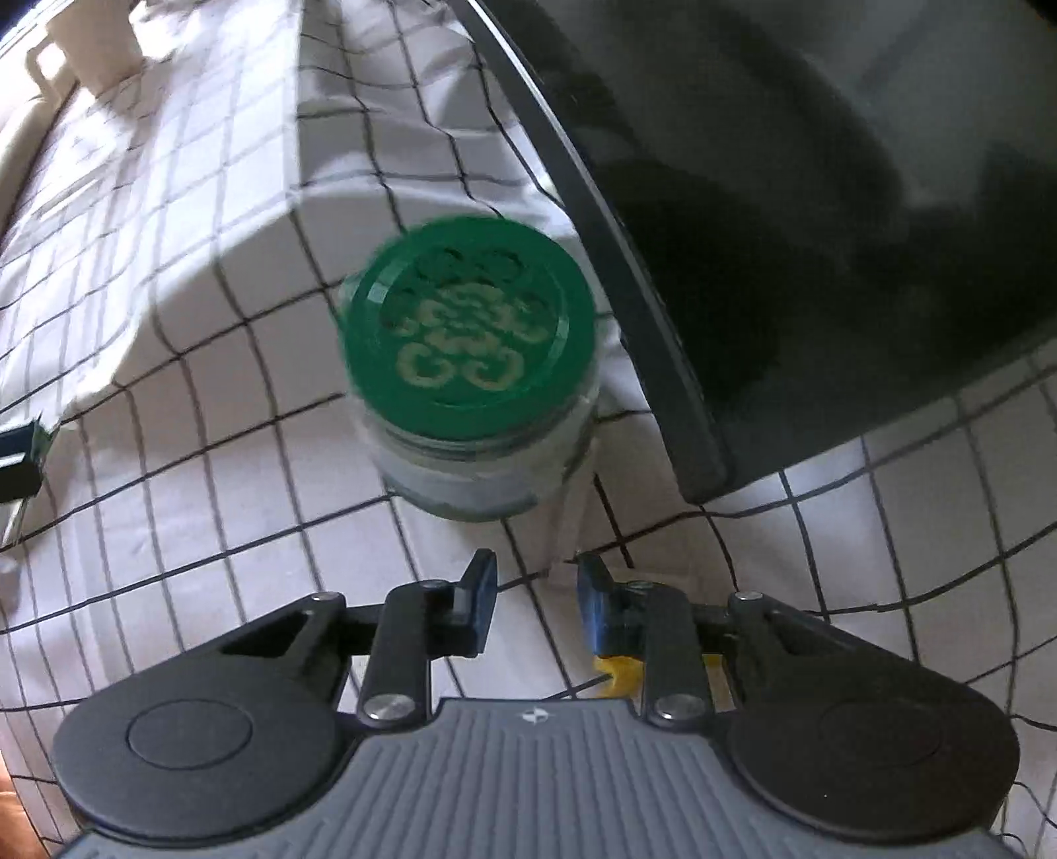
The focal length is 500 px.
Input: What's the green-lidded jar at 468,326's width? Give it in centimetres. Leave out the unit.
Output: 6.3
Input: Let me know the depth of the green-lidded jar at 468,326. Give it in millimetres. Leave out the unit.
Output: 123
